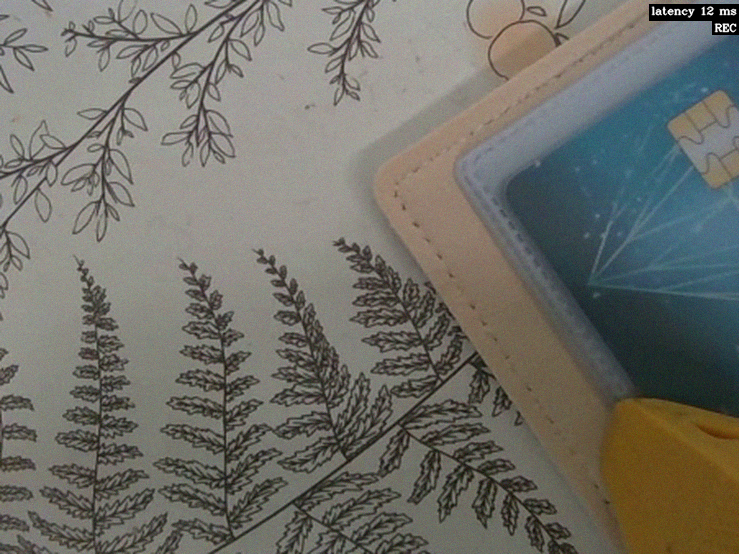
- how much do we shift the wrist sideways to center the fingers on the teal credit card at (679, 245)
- right 0.054 metres
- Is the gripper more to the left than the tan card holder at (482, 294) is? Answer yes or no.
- yes
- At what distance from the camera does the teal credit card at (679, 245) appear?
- about 0.089 metres
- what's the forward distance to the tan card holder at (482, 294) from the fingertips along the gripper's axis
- about 0.013 metres
